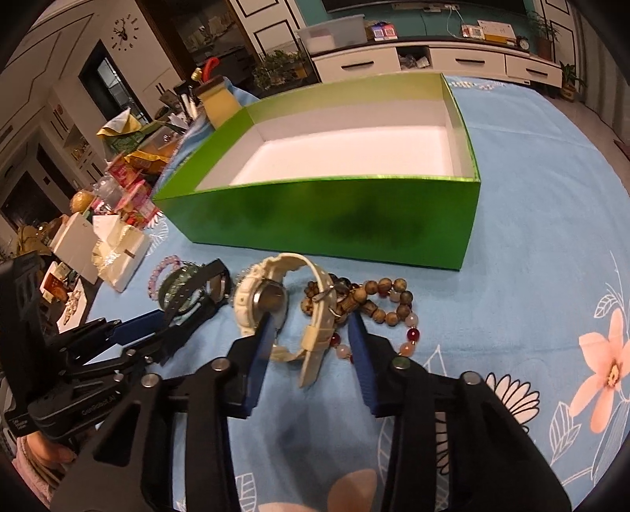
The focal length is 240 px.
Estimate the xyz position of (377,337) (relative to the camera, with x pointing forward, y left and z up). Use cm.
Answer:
(9.4, -2.7, -3.4)

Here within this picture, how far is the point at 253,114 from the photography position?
30.9cm

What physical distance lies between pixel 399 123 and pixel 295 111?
0.139 meters

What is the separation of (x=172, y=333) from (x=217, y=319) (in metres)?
0.040

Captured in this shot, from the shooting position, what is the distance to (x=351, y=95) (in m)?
0.244

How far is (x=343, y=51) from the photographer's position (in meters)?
1.217

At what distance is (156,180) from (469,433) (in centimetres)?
62.5

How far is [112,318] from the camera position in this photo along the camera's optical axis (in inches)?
9.61

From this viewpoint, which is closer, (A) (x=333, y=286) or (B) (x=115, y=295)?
(A) (x=333, y=286)

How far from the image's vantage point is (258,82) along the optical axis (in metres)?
1.586

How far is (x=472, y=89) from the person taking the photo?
28.3 centimetres

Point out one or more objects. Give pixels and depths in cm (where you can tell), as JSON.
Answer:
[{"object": "wooden bead bracelet", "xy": [377, 303]}, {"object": "white watch", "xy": [276, 307], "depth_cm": 15.5}]

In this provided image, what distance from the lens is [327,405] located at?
0.395 feet

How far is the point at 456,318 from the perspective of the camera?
0.123 meters

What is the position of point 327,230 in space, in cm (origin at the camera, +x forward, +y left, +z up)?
(15.3, -1.0, 1.6)

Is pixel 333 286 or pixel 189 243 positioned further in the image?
pixel 189 243

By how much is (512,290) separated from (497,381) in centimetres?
5.9

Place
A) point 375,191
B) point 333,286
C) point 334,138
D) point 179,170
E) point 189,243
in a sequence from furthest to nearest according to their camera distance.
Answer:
point 334,138 → point 189,243 → point 179,170 → point 333,286 → point 375,191
